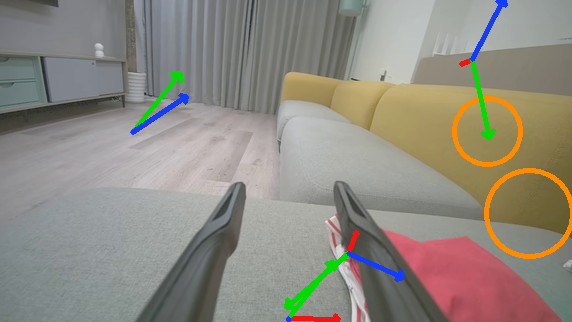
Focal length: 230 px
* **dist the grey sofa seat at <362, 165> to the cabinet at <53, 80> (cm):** 221
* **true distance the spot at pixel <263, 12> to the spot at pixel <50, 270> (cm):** 374
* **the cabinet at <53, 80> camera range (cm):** 159
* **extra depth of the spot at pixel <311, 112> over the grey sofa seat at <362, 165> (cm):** 112
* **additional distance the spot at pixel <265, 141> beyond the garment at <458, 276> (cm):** 190
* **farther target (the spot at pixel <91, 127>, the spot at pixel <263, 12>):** spot at pixel <263, 12>
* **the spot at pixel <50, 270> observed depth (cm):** 20
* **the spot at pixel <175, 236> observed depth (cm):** 27
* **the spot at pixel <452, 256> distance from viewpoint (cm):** 23
